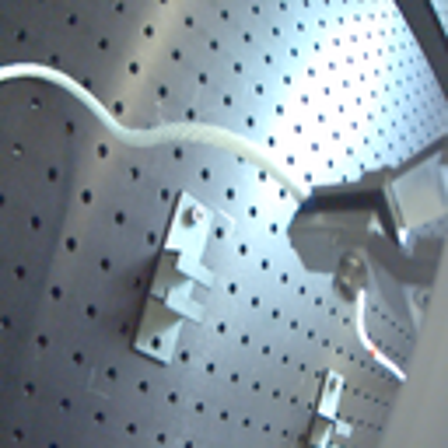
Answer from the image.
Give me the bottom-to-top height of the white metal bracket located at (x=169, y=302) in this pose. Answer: It's 2.9 cm tall.
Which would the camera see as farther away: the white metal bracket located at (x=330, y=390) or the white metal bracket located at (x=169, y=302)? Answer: The white metal bracket located at (x=330, y=390) is the more distant one.
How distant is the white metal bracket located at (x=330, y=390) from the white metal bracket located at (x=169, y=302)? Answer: I'd say 20.9 cm.
